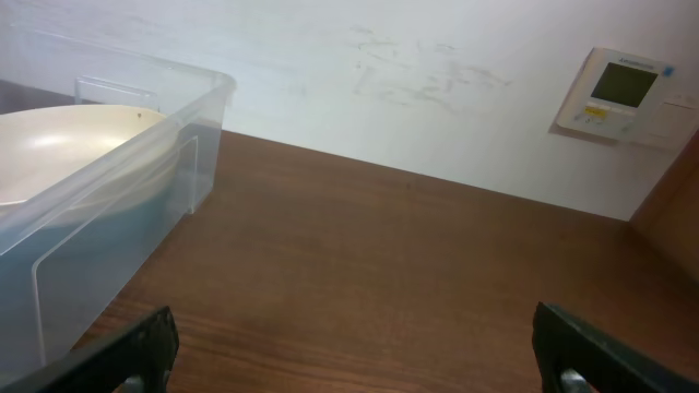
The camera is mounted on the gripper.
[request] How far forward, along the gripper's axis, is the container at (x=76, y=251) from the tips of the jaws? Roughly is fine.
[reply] ~11 centimeters
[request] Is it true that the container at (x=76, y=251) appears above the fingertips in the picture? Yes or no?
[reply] Yes
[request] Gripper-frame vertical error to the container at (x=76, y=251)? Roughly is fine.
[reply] 5 centimeters down
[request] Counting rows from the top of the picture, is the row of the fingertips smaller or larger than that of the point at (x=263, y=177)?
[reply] Larger
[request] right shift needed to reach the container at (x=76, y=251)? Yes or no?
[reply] No
